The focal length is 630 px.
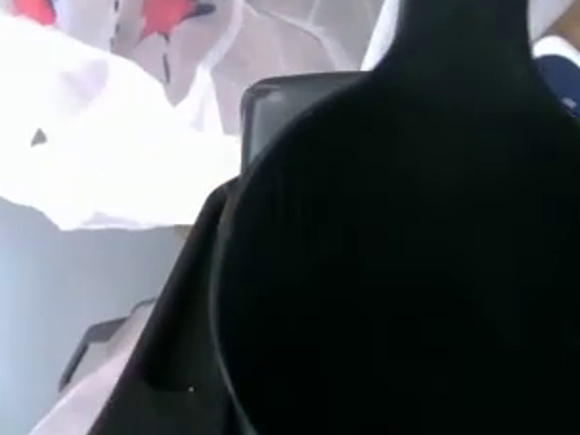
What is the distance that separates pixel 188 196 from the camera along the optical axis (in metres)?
0.249

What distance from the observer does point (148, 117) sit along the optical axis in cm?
24.1

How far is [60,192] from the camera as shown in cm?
26.1

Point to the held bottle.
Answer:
(439,288)

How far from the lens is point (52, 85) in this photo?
24.9 centimetres

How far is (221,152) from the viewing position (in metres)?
0.243

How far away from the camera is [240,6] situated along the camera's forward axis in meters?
0.351

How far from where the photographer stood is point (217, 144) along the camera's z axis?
24.3 centimetres

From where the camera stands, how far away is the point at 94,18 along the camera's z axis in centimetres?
37.9

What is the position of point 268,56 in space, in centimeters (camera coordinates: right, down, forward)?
(-1.1, -8.7, 33.8)
